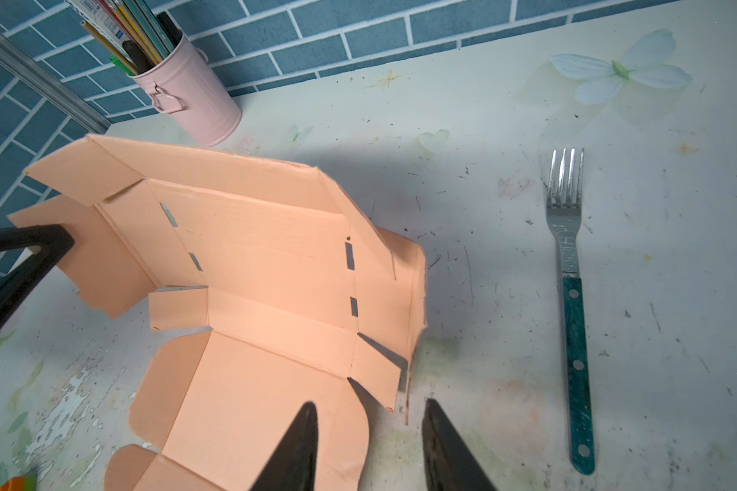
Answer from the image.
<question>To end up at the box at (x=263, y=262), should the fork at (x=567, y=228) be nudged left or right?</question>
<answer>left</answer>
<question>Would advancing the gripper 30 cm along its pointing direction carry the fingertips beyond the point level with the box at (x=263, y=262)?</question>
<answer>yep</answer>
